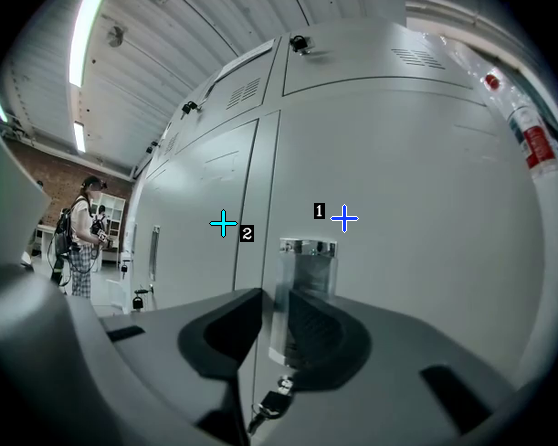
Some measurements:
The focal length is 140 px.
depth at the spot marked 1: 8.9 centimeters
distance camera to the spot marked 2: 13.8 centimeters
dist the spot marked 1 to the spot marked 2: 11.5 centimeters
